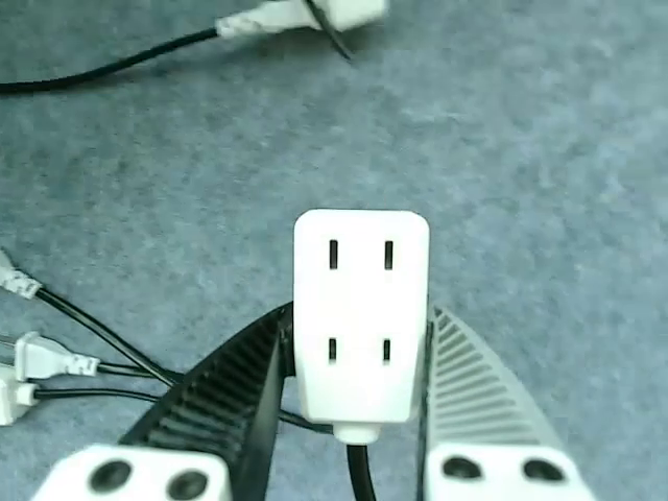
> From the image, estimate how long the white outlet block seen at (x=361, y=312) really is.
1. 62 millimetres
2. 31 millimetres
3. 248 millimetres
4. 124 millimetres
1
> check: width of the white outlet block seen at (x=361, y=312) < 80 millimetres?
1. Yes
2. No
1
